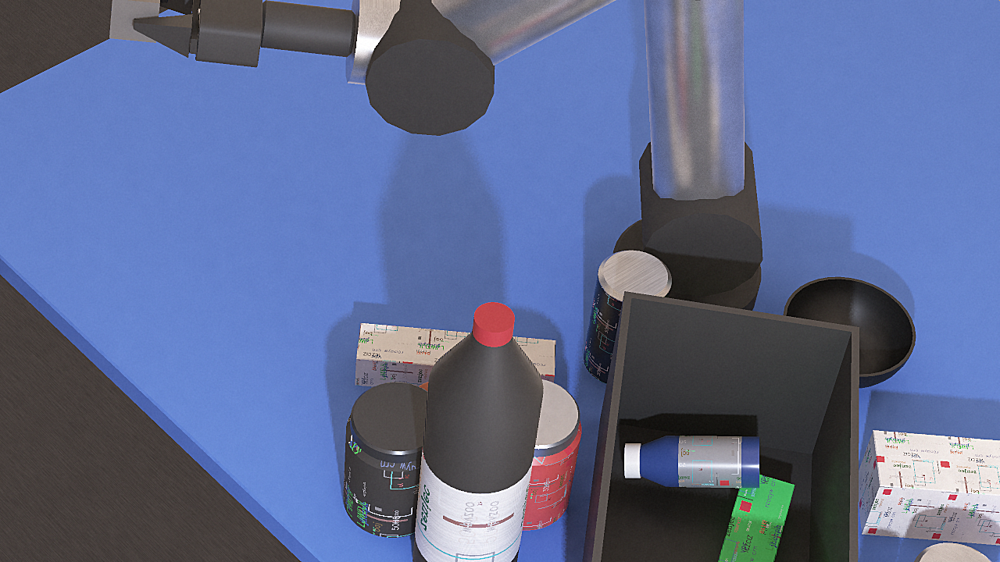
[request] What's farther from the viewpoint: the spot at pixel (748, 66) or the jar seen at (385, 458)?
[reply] the spot at pixel (748, 66)
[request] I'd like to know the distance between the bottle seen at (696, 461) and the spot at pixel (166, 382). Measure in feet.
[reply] 1.6 feet
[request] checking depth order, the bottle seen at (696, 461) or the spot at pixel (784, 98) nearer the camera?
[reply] the bottle seen at (696, 461)
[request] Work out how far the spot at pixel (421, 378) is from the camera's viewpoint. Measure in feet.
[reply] 5.8 feet
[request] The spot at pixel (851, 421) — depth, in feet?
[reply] 5.2 feet
